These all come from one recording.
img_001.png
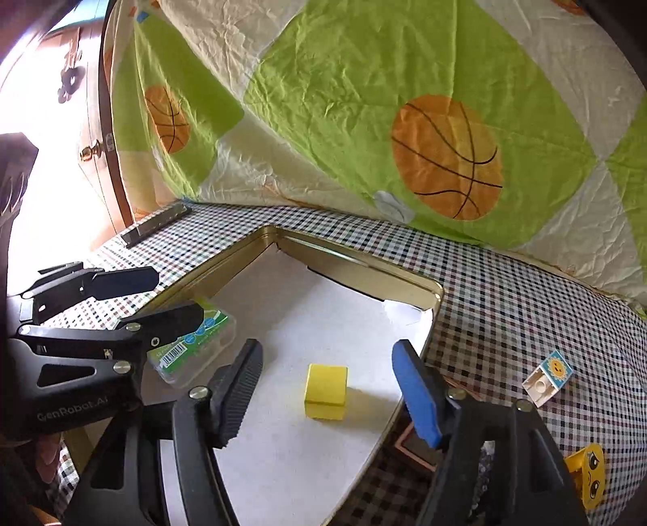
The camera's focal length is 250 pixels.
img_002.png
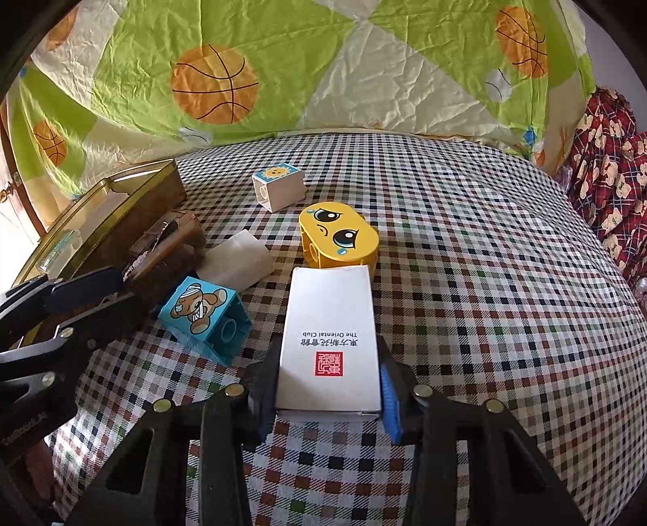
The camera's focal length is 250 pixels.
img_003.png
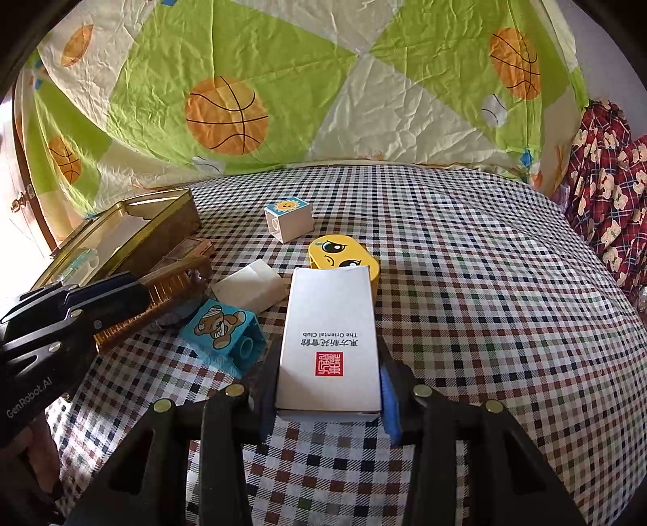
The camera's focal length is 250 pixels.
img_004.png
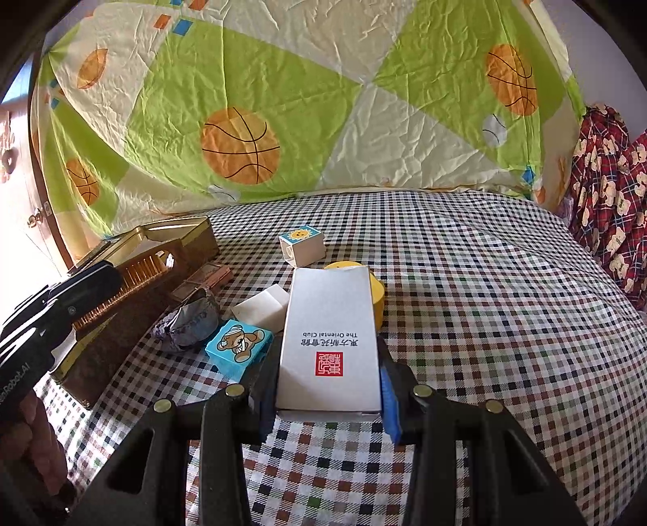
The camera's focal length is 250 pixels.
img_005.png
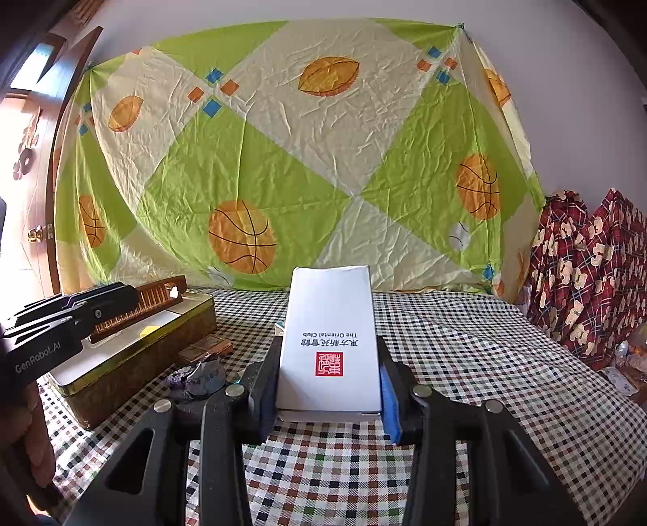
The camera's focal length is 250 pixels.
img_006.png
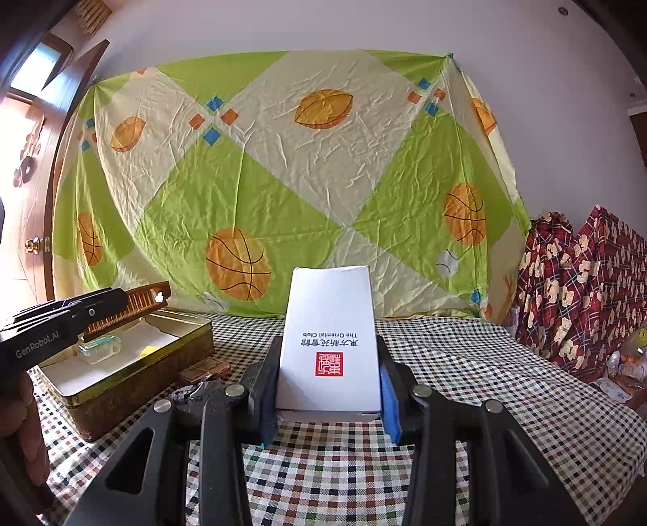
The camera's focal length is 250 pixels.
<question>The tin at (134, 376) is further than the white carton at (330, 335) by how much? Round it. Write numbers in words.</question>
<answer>Nine centimetres</answer>
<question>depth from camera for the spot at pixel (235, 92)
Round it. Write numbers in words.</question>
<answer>Forty-seven centimetres</answer>
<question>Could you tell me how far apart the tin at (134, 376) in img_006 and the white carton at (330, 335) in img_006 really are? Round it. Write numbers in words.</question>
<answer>Twenty-four centimetres</answer>
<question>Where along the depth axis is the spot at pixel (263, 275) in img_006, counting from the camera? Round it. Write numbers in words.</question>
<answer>Fifty-three centimetres</answer>
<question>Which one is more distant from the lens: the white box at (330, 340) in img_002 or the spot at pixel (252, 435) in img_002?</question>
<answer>The white box at (330, 340) in img_002</answer>
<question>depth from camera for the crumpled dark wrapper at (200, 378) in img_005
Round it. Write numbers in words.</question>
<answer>Twenty centimetres</answer>
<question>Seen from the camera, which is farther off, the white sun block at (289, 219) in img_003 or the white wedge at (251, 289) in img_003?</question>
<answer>The white sun block</answer>
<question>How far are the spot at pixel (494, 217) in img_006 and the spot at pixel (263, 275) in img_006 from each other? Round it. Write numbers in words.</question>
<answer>Sixty-one centimetres</answer>
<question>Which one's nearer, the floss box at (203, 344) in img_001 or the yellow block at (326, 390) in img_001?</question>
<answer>The yellow block</answer>
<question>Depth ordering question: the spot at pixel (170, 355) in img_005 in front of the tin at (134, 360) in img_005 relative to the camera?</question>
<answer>No</answer>
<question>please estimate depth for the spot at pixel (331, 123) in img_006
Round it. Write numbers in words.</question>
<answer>Fifty centimetres</answer>
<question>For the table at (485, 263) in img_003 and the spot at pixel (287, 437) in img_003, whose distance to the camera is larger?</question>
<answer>The table at (485, 263) in img_003</answer>
